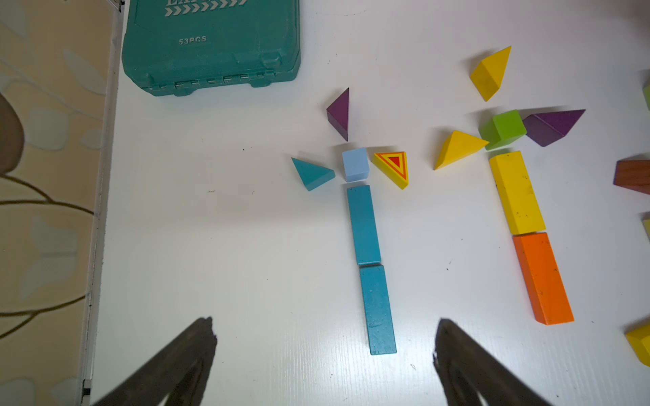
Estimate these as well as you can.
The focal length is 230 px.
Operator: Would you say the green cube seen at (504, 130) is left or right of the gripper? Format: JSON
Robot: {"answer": "right"}
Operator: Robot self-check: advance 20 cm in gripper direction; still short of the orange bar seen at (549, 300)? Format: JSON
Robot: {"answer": false}
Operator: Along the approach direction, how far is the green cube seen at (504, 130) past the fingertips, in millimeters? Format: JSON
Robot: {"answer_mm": 207}
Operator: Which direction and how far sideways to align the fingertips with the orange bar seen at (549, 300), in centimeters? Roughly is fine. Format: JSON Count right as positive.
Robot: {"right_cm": 24}
